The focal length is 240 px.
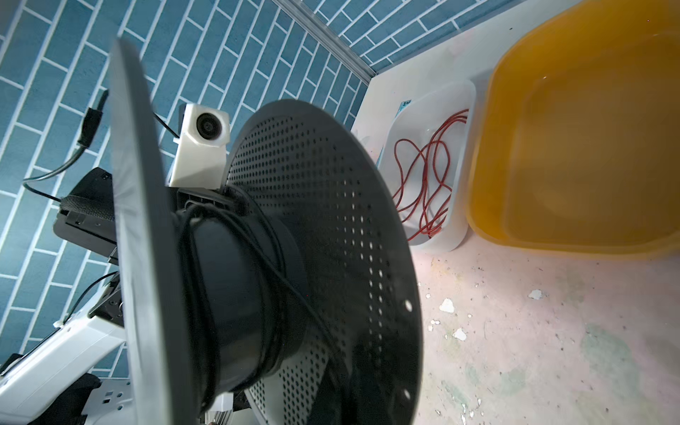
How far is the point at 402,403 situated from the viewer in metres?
0.08

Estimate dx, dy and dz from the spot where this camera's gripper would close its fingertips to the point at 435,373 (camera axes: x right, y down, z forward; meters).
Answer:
(0.115, 0.128, 0.210)

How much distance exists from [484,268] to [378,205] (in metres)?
0.27

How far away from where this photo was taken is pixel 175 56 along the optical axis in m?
0.54

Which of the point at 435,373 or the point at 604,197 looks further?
the point at 435,373

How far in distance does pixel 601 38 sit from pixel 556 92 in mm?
54

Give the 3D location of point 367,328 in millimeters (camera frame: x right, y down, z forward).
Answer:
(8, 38, 92)

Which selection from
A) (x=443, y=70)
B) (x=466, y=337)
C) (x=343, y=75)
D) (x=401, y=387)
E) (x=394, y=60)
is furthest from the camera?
(x=343, y=75)

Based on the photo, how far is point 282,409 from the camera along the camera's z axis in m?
0.14

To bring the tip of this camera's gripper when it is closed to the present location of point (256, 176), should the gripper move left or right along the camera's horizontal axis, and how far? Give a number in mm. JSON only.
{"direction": "left", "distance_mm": 54}

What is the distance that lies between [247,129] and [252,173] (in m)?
0.03

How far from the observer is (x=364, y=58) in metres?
0.73

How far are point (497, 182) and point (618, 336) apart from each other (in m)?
0.17

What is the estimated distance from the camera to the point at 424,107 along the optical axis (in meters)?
0.41

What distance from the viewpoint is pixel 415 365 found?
0.258ft

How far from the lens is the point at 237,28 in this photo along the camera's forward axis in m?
0.59

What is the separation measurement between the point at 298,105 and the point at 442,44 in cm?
54.5

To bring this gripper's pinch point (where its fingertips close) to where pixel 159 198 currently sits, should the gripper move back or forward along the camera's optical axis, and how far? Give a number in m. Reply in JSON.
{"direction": "back", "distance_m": 0.036}

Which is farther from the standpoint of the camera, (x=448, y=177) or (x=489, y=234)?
(x=448, y=177)

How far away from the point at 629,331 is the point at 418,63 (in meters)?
0.57

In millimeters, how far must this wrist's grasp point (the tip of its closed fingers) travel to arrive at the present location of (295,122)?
101

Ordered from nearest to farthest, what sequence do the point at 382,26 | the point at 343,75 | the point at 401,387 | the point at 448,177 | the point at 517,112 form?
1. the point at 401,387
2. the point at 517,112
3. the point at 448,177
4. the point at 382,26
5. the point at 343,75

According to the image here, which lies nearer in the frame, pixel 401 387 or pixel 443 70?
pixel 401 387

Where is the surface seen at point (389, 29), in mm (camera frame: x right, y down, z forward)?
(107, -449, 593)

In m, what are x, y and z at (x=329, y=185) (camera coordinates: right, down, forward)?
(-0.007, -0.015, 0.102)

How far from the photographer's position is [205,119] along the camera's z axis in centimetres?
22.0

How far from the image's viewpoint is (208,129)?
0.22 m
